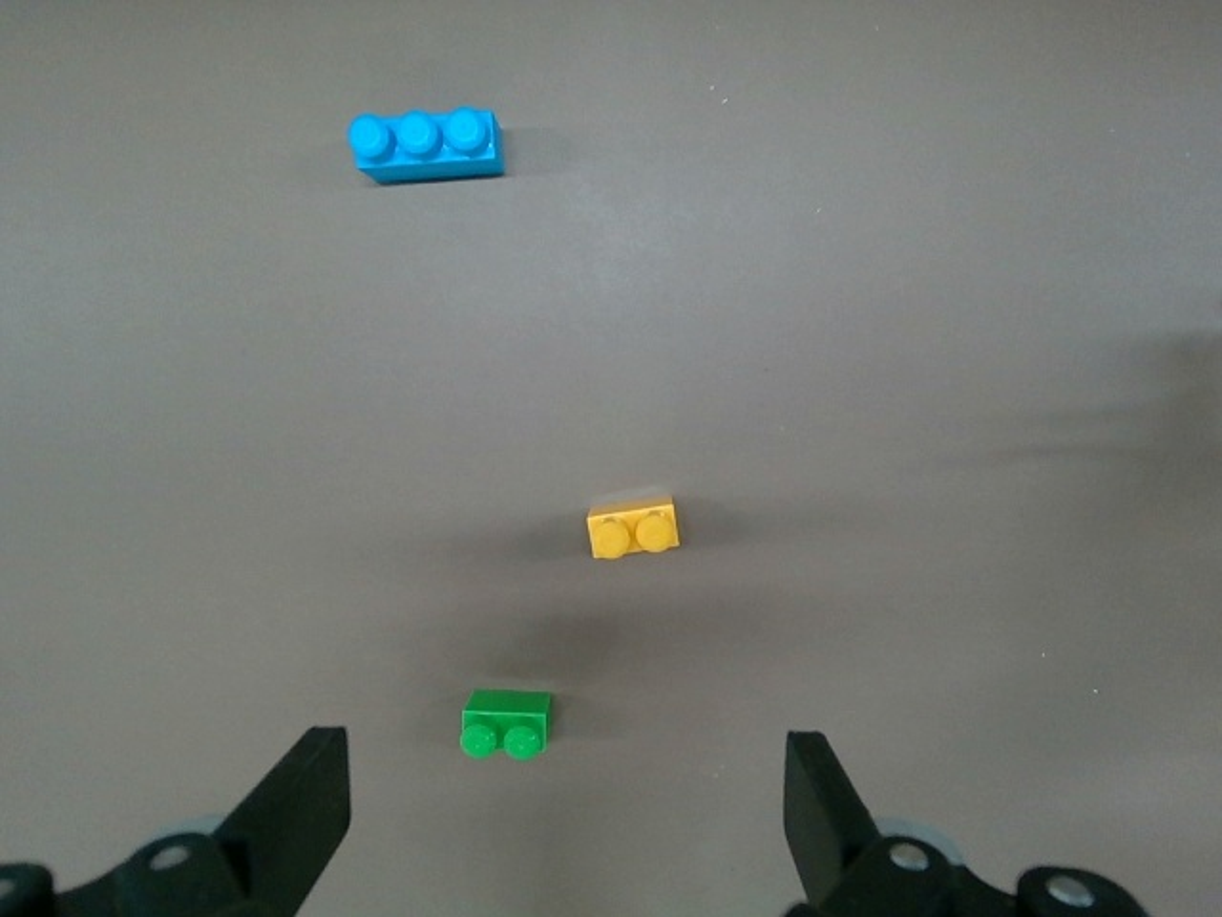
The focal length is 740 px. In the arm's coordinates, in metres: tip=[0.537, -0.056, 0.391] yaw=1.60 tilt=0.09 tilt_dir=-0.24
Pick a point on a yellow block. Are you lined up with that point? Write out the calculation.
Yellow block: at (634, 526)
Where the gripper would land: (615, 458)
Gap right in the image ≈ 0.014 m
Gap up in the image ≈ -0.041 m
Image right, in the arm's axes = (cos(yaw), sin(yaw)) = (cos(1.60), sin(1.60)) = (-0.029, 1.000)
Image up, in the arm's axes = (-sin(yaw), cos(yaw)) = (-1.000, -0.029)
Move = gap right * image right + gap up * image up = 0.014 * (-0.029, 1.000) + (-0.041) * (-1.000, -0.029) = (0.041, 0.015) m
New position = tip + move = (0.537, -0.056) + (0.041, 0.015) = (0.578, -0.041) m
Length of the move = sqrt(0.041^2 + 0.015^2) = 0.044 m
Lined up (within 0.02 m)? 0.044 >= 0.02, so no
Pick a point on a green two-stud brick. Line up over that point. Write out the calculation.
Green two-stud brick: at (510, 721)
Where the gripper would land: (615, 458)
Gap right in the image ≈ -0.082 m
Gap up in the image ≈ -0.189 m
Image right, in the arm's axes = (cos(yaw), sin(yaw)) = (cos(1.60), sin(1.60)) = (-0.029, 1.000)
Image up, in the arm's axes = (-sin(yaw), cos(yaw)) = (-1.000, -0.029)
Move = gap right * image right + gap up * image up = -0.082 * (-0.029, 1.000) + (-0.189) * (-1.000, -0.029) = (0.191, -0.077) m
New position = tip + move = (0.537, -0.056) + (0.191, -0.077) = (0.728, -0.133) m
Length of the move = sqrt(0.191^2 + (-0.077)^2) = 0.206 m
Lined up before moving (within 0.02 m)? 0.206 >= 0.02, so no
